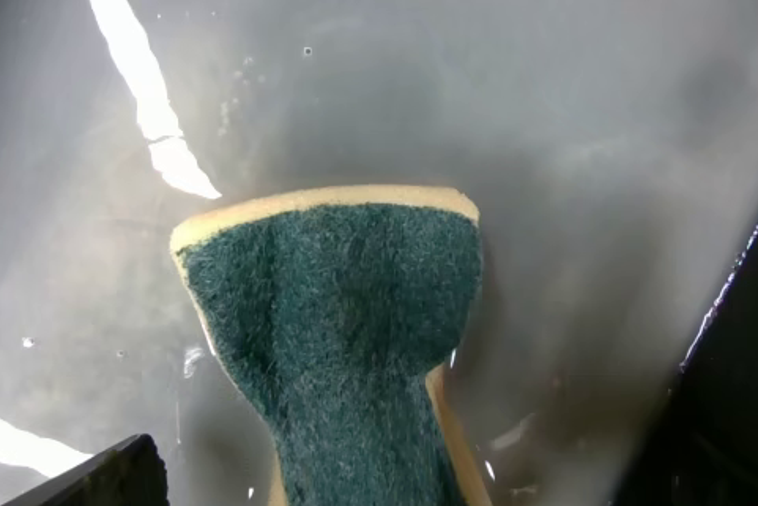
Can you confirm the sponge at pixel <333, 271> lies to the right of the end effector?
=> no
If I want the jaws centered on the sponge at pixel <333, 271> vertically in the wrist view, how far up or down do I go? Report lengths in millimeters. Number only. Use signs: + is up.
=> +34
Given the gripper's current pointing direction, how far ahead of the fingertips is the sponge at pixel <333, 271>? Report lengths in millimeters. Number only.
=> 10
